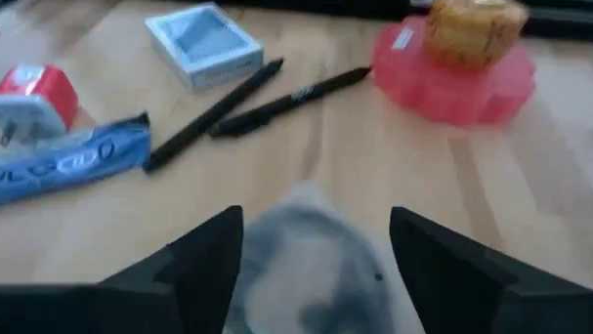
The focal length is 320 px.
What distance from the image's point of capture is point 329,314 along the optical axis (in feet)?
0.475

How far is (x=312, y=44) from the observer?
29.0cm

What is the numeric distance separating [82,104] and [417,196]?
9.35 inches

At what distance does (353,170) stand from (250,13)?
0.215 m

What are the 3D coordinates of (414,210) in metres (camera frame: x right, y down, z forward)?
(0.068, 0.025, 0.184)

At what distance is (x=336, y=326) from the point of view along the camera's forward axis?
142 millimetres

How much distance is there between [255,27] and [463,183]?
22.9 cm

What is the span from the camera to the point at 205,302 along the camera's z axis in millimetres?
68

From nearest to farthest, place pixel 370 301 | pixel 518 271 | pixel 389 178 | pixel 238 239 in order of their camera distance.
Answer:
pixel 518 271 → pixel 238 239 → pixel 370 301 → pixel 389 178

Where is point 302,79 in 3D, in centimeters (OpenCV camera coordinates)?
(0.5, -7.0, 25.6)

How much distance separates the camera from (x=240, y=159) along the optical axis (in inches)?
7.84

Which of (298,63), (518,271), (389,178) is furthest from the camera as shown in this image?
(298,63)

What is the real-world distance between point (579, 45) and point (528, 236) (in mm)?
260

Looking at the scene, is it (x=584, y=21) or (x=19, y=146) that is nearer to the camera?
(x=19, y=146)

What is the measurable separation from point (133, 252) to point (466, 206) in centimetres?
18.6

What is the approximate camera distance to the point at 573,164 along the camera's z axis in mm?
215

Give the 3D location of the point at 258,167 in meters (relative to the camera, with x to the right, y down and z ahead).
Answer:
(-0.024, 0.000, 0.196)

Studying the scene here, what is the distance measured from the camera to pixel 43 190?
6.75 inches

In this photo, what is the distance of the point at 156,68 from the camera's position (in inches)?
10.00

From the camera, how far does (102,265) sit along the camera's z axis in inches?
5.92

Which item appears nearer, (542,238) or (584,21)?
(542,238)

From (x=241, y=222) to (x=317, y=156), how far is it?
11.7cm
